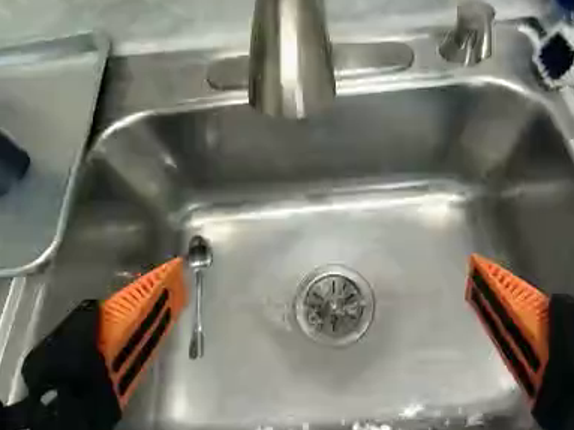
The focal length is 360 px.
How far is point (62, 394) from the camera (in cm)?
10.3
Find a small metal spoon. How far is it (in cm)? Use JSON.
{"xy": [200, 295], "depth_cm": 53.2}
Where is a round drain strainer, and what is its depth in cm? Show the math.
Position in the image: (333, 306)
Endpoints: (300, 289), (369, 323)
Size in pixels = sqrt((369 - 300)^2 + (323 - 289)^2) = 77 px
True size ≈ 11.0 cm
Distance from the camera = focal length * true size / size in pixels = 360 * 11.0 / 77 = 51.4 cm
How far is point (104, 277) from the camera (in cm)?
40.3
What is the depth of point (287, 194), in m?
0.577
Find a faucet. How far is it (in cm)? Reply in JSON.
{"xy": [289, 33], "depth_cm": 19.4}
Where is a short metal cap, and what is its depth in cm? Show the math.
Position in the image: (469, 33)
Endpoints: (448, 31), (491, 33)
Size in pixels = sqrt((491 - 448)^2 + (33 - 31)^2) = 43 px
True size ≈ 5.0 cm
Distance from the camera = focal length * true size / size in pixels = 360 * 5.0 / 43 = 41.9 cm
